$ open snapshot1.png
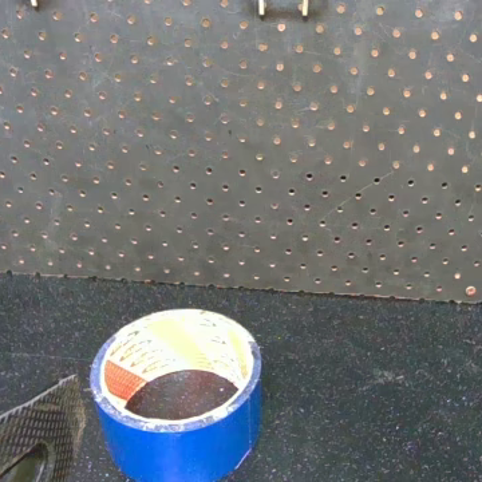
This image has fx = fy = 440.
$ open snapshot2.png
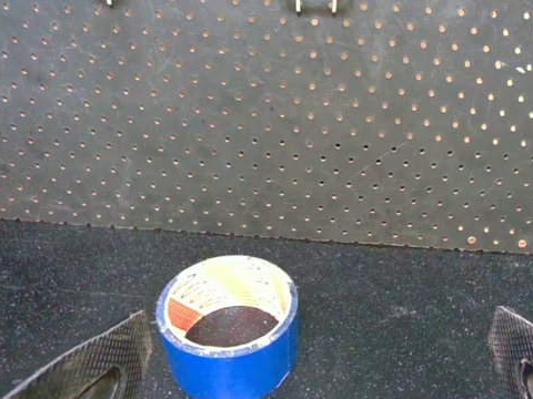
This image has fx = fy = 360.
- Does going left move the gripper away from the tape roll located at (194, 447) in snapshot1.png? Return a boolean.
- False
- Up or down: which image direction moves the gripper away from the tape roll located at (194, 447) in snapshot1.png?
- Up.
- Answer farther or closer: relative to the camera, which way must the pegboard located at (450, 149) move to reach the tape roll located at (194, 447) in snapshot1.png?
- Closer.
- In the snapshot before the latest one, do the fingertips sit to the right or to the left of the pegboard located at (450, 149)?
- Left.
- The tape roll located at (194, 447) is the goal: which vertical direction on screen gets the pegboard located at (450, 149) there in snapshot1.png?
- Down.
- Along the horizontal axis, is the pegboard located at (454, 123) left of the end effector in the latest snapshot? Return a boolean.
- False
